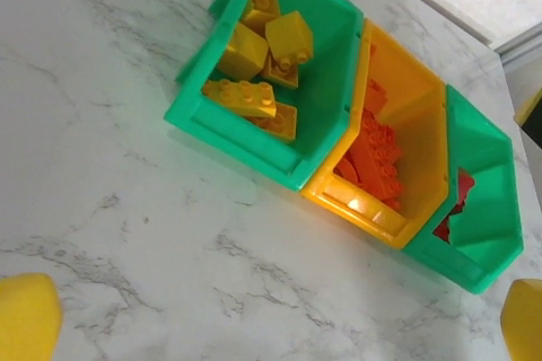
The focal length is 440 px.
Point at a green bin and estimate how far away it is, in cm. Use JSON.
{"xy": [321, 98], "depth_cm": 37.3}
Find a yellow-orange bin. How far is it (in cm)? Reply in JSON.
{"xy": [414, 112], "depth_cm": 47.0}
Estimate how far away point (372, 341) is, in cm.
38.0
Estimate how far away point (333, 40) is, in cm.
41.6
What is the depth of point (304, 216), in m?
0.386
